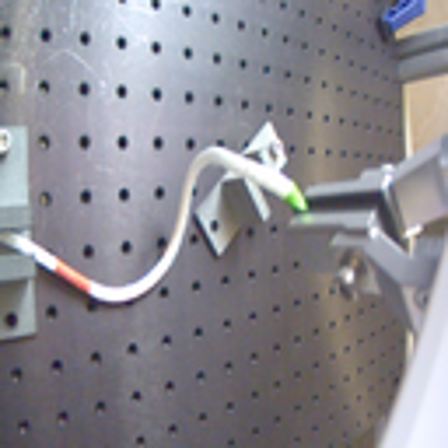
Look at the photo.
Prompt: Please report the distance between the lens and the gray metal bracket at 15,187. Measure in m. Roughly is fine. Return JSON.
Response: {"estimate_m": 0.18}

